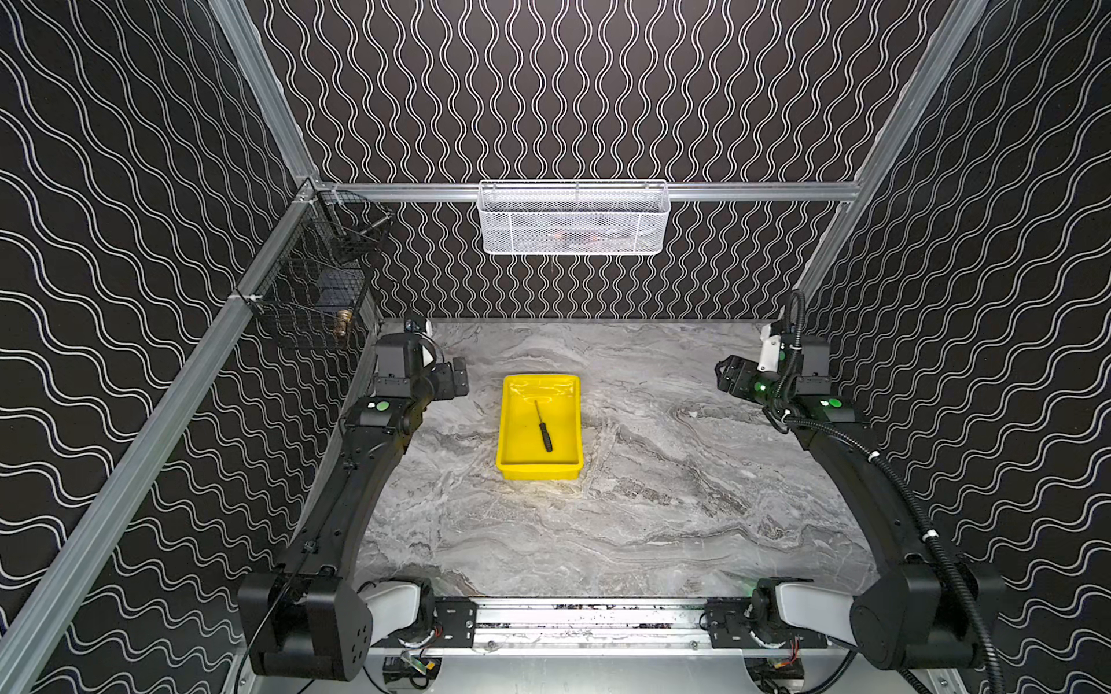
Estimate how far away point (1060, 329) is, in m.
1.064
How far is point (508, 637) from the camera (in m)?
0.750
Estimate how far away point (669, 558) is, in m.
0.837
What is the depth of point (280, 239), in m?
0.819
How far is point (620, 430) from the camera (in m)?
1.014
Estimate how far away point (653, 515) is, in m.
0.888
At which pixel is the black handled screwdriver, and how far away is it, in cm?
(548, 446), 96.5 cm
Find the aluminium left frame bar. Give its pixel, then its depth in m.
(127, 458), 0.533 m
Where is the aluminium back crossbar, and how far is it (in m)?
(359, 192), 0.938 m
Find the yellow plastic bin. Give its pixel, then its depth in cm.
(522, 454), 95.9 cm
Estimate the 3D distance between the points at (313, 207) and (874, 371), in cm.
122.8
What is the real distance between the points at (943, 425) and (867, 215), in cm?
48.2
